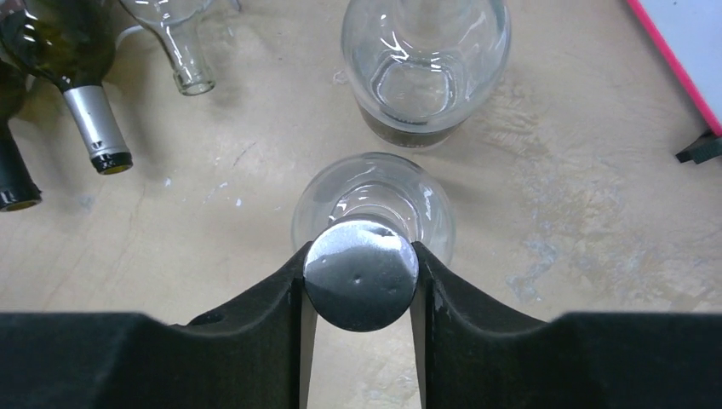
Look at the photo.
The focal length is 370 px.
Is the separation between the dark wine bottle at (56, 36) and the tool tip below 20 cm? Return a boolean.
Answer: false
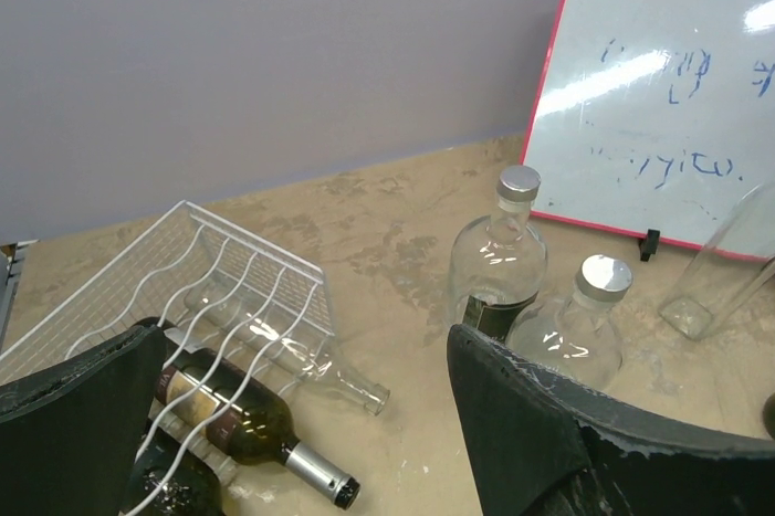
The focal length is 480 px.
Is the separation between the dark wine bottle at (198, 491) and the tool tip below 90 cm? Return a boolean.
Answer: true
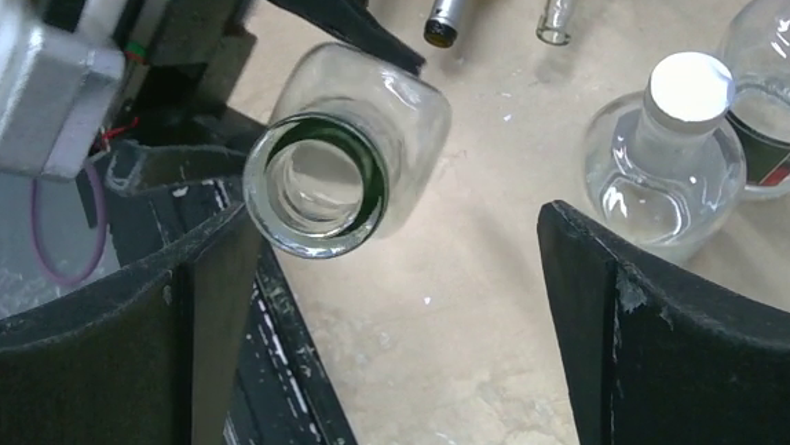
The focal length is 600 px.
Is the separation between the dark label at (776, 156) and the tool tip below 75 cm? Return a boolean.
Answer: true
